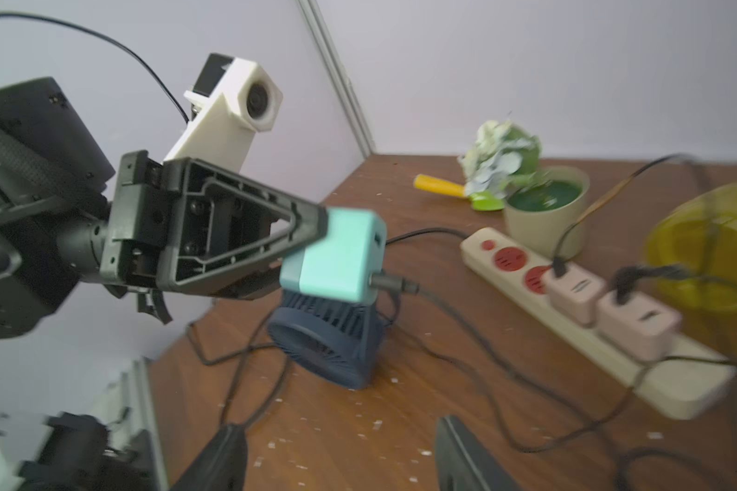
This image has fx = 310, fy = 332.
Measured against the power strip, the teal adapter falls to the left in the image.
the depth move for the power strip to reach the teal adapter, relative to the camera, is closer
